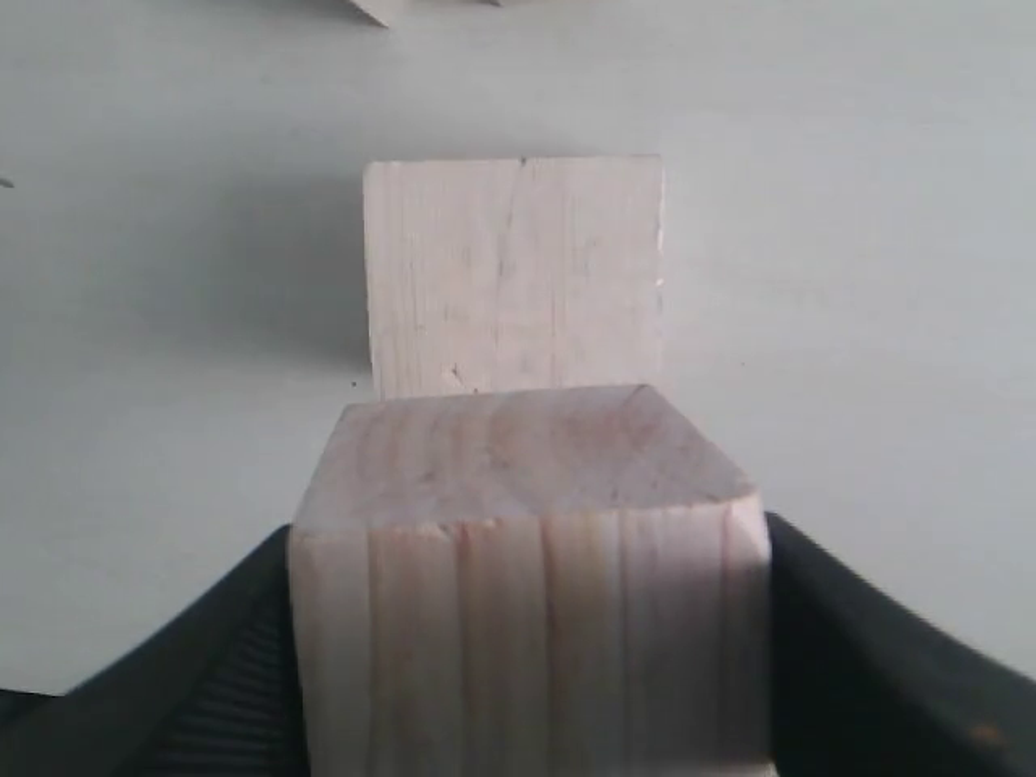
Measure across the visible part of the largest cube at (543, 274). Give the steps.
Physical size ≈ 7.8 cm
Opposite edges: (368, 280), (661, 271)
Size in pixels = √((661 − 368)² + (280 − 271)²) = 293 px
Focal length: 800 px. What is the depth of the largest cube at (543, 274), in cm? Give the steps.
Distance from the camera = focal length × physical size / size in pixels = 800 × 7.8 / 293 = 21.3 cm
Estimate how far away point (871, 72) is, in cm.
26.8
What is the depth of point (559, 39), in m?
0.275
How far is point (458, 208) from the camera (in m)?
0.210
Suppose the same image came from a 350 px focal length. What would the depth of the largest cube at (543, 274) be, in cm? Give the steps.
Distance from the camera = focal length × physical size / size in pixels = 350 × 7.8 / 293 = 9.3 cm
